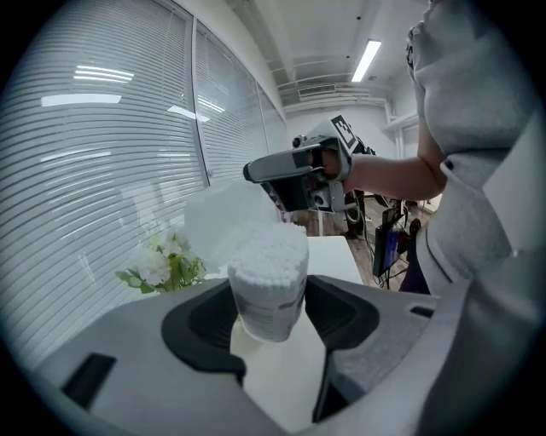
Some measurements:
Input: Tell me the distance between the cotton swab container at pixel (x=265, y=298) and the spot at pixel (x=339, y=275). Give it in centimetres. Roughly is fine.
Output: 45 cm
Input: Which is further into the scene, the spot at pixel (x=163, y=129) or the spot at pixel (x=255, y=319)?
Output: The spot at pixel (x=163, y=129)
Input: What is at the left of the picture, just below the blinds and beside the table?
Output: White flowers with green leaves
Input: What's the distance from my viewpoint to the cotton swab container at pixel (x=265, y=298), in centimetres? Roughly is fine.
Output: 6 cm
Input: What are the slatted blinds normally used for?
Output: Blocking light and giving privacy
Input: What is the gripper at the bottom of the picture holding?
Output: A container of cotton swabs
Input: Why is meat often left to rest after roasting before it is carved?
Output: Resting helps the meat keep more of its juices when it is cut.
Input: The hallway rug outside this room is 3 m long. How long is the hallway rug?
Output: The hallway rug is 3 m long.
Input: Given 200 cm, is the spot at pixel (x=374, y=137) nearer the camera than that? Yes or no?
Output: No
